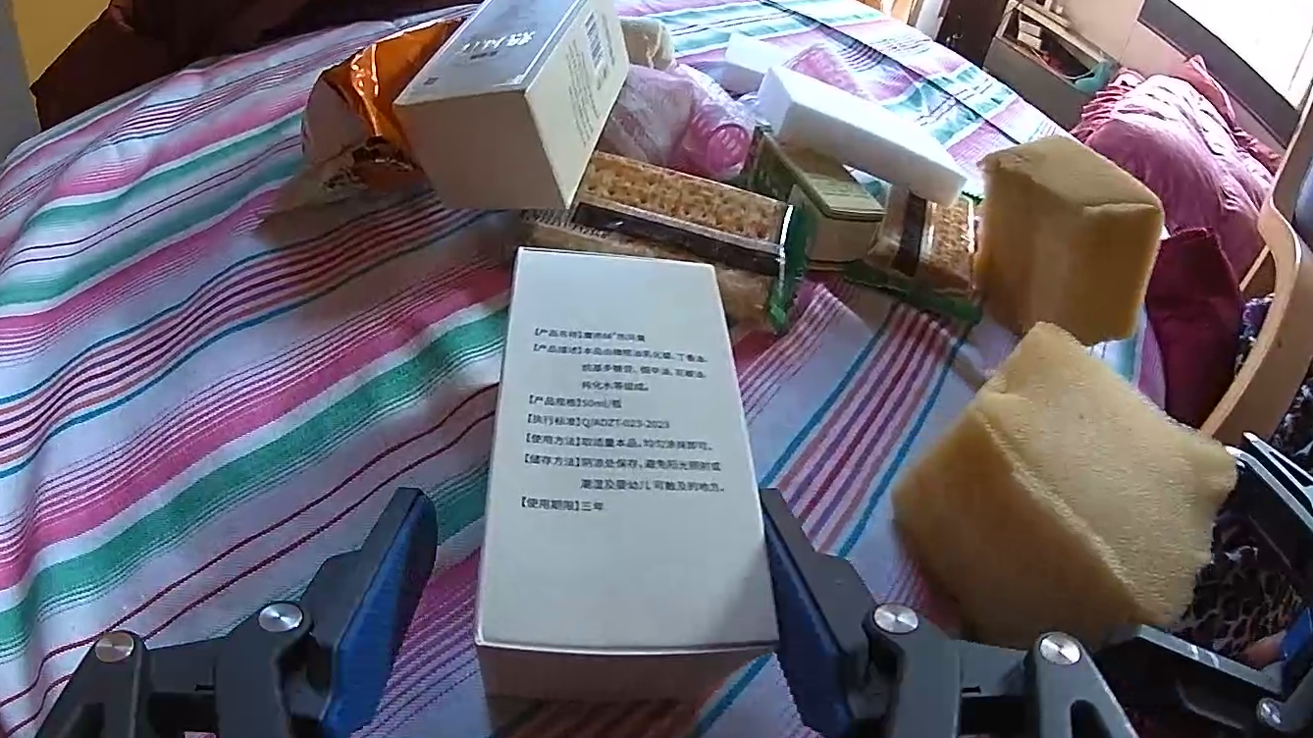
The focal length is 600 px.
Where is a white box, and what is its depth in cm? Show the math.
Location: (624, 436)
Edges: (488, 474), (754, 474)
Size in pixels = 754 − 488 = 266 px
Physical size ≈ 4.9 cm
Distance from the camera = focal length × physical size / size in pixels = 600 × 4.9 / 266 = 11.1 cm
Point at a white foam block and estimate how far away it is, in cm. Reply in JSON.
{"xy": [860, 131], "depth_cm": 23.0}
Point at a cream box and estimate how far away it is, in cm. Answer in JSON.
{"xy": [521, 92], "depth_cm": 16.9}
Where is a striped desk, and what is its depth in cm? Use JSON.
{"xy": [138, 338], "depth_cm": 17.4}
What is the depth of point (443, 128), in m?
0.19
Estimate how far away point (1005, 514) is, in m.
0.11
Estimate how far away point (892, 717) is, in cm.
5.5
